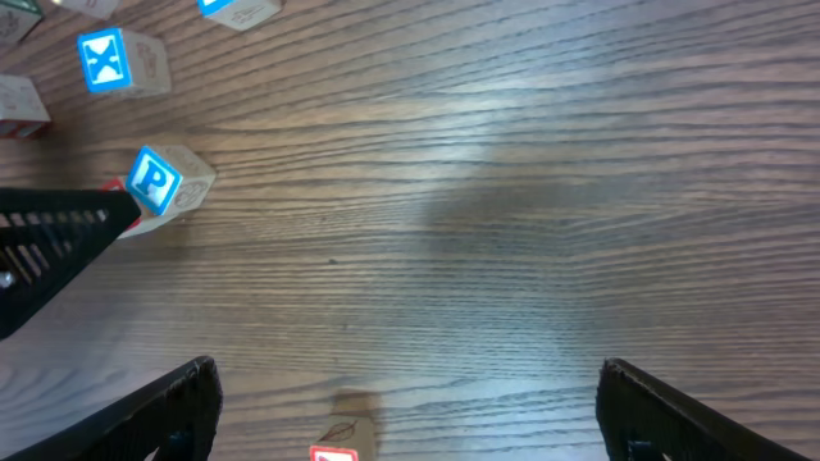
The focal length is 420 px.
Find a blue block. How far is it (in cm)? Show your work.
Position in the image: (151, 185)
Edge pixels: (134, 164), (172, 197)
Apparent size = sqrt((172 - 134)**2 + (197 - 164)**2) = 50 px
Physical size ~ 2.9 cm
Depth = focal length * physical size / apparent size = 420 * 2.9 / 50 = 24.4 cm
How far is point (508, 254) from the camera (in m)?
0.22
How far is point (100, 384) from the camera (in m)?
0.32
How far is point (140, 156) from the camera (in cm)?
22.8
